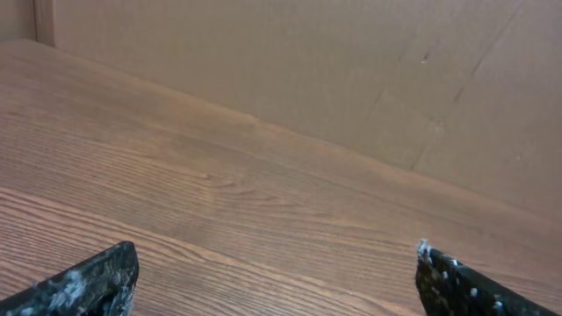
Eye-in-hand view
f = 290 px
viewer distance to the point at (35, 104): 41 centimeters.
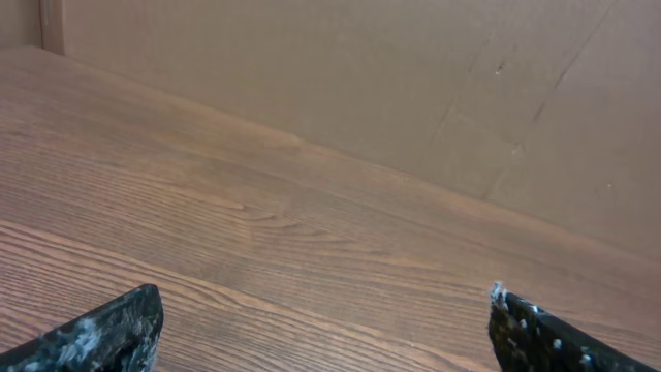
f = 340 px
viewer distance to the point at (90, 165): 37 centimeters.
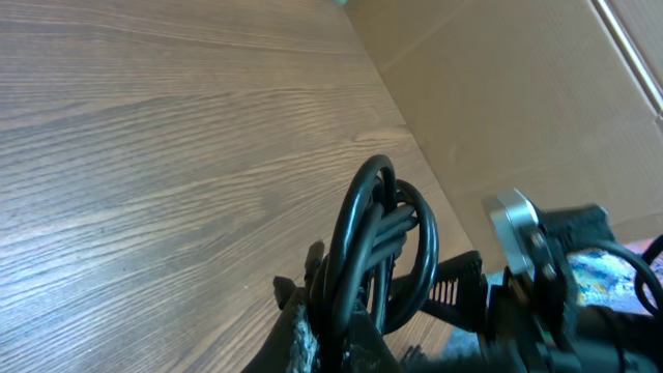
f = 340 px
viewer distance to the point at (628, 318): 20 centimeters.
